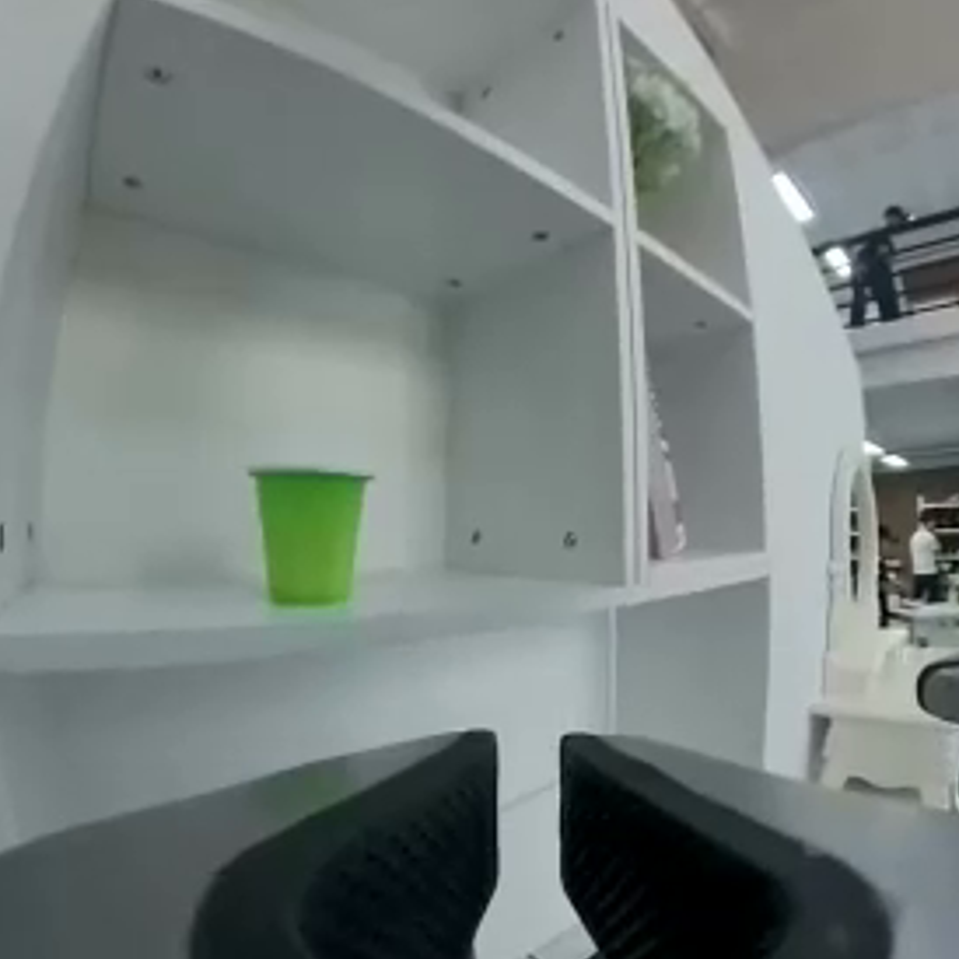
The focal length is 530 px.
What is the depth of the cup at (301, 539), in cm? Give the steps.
Physical size ≈ 5.5 cm
Edge pixels: (260, 539), (358, 539)
Size in the image = 358 - 260 = 98 px
Depth = focal length × physical size / size in the image = 530 × 5.5 / 98 = 29.7 cm
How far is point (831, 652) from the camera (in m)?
1.56
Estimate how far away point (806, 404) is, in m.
1.54
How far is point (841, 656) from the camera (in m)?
1.50
